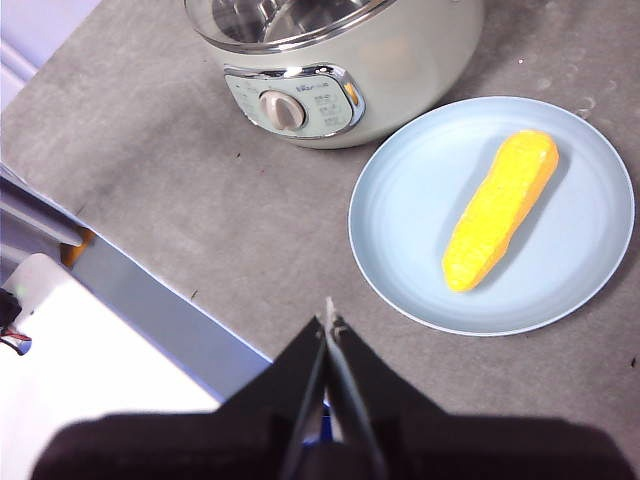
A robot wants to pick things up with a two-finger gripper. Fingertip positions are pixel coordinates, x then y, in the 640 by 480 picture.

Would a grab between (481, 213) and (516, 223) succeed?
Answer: No

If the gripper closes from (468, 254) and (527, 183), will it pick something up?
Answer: No

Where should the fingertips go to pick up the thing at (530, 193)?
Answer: [[460, 208], [537, 236]]

